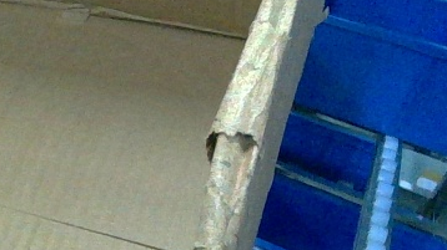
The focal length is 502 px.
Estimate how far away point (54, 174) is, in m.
0.291
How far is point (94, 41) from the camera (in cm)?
33.1
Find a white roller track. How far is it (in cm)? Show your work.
Pixel: (374, 218)
Edges: (362, 209), (392, 215)
Size in the image = sqrt((392 - 362)^2 + (215 - 209)^2) = 31 px
Real size: about 4.2 cm
Distance from the camera = focal length * real size / size in the image = 502 * 4.2 / 31 = 68.0 cm
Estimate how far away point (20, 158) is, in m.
0.299
